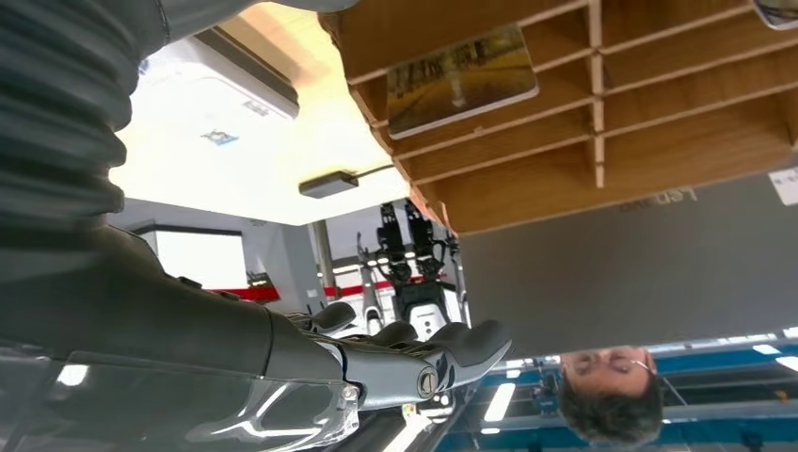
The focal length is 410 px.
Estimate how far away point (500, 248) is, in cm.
38.0
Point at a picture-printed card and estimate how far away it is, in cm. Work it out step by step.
Position in the image: (461, 79)
Endpoints: (385, 103), (529, 57)
Size in the image = √((529 − 385)² + (103 − 57)²) = 151 px
Physical size ≈ 5.4 cm
Depth = focal length × physical size / size in the image = 410 × 5.4 / 151 = 14.7 cm
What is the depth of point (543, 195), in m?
0.258
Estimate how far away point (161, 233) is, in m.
3.392
